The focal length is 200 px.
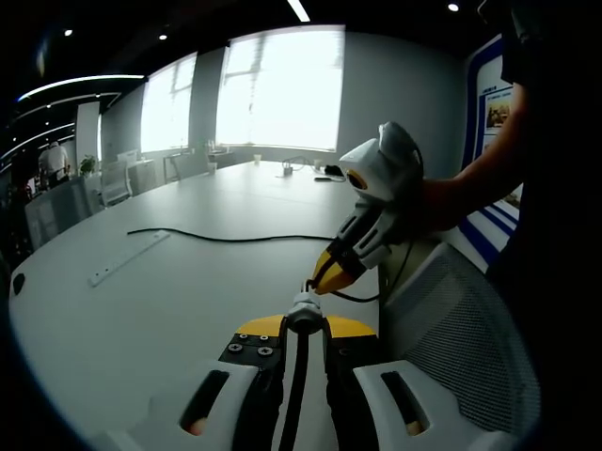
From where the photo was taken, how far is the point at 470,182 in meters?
0.18

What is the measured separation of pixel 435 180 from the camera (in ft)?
0.64

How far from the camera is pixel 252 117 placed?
96.09 inches

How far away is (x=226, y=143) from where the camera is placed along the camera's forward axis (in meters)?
2.72

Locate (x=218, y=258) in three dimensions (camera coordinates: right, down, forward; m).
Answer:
(-0.199, 0.071, 0.423)

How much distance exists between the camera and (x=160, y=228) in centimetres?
51.3

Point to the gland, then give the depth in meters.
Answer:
(303, 313), 0.112 meters

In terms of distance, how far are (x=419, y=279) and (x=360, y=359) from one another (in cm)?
26.4

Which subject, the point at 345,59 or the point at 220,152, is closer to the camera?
the point at 345,59

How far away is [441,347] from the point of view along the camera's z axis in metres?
0.17

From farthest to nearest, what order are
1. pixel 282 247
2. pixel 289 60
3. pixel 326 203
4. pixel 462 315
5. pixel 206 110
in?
pixel 206 110
pixel 289 60
pixel 326 203
pixel 282 247
pixel 462 315

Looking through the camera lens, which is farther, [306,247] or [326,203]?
[326,203]

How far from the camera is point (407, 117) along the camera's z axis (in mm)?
1748

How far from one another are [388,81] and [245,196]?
2094 mm

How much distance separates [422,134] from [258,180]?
1.85 metres

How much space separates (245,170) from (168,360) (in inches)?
58.09

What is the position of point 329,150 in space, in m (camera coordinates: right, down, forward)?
(0.292, -0.932, 2.264)

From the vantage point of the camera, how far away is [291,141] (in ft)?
7.99
